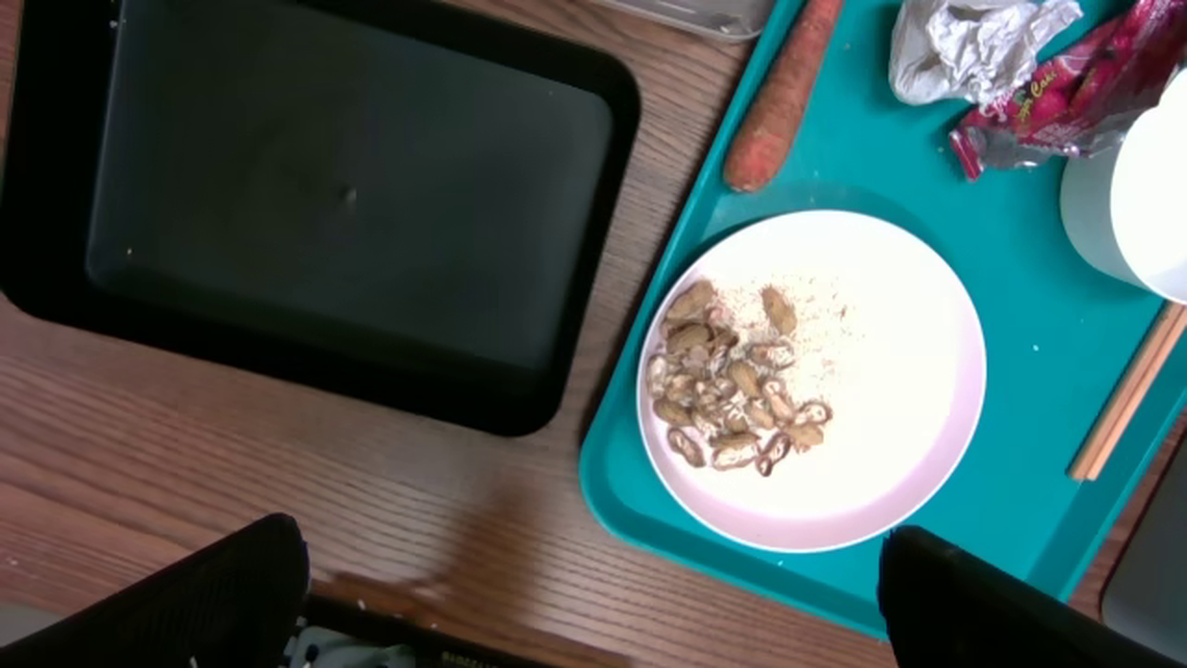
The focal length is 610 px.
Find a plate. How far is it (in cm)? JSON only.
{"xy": [887, 340], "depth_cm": 32.8}
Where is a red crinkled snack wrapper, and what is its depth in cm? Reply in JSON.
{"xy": [1069, 114], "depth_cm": 28.9}
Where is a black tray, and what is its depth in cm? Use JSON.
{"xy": [316, 173], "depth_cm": 30.6}
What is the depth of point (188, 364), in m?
0.322
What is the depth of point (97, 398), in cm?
32.2
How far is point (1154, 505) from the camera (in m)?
0.357
